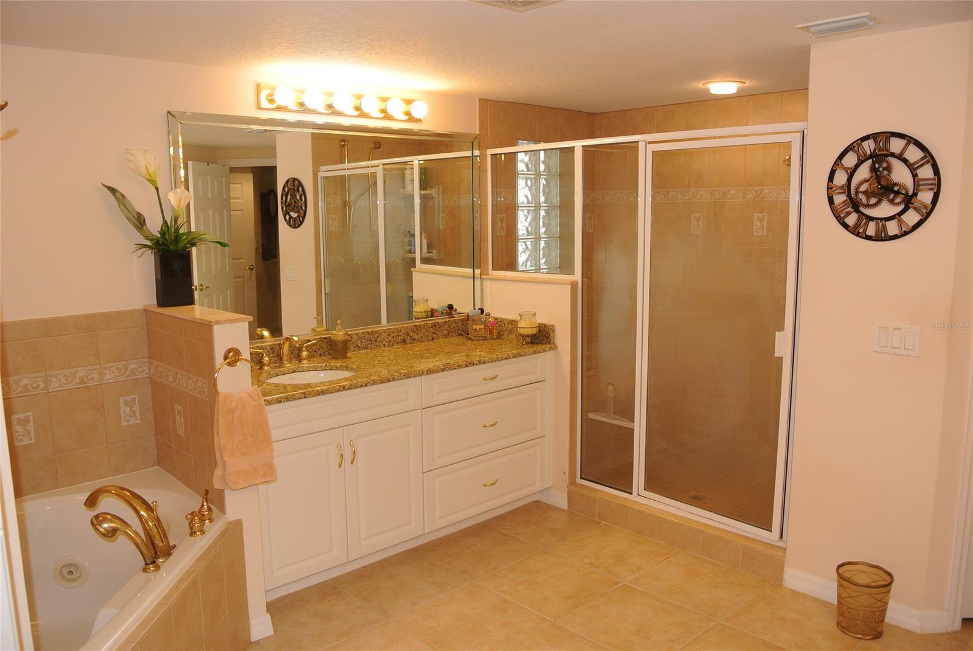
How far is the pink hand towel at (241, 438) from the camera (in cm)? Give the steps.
Opposite edges: (234, 392), (246, 488)
True size ≈ 34.1 cm
Size in pixels = √((246 − 234)² + (488 − 392)²) = 97 px
Focal length ≈ 730 px
Distance = focal length × true size ÷ size in pixels = 730 × 34.1 ÷ 97 = 256.6 cm
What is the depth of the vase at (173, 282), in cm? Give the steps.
Opposite edges: (173, 251), (173, 306)
True size ≈ 23.6 cm
Size in pixels = 306 − 251 = 55 px
Distance = focal length × true size ÷ size in pixels = 730 × 23.6 ÷ 55 = 313.2 cm
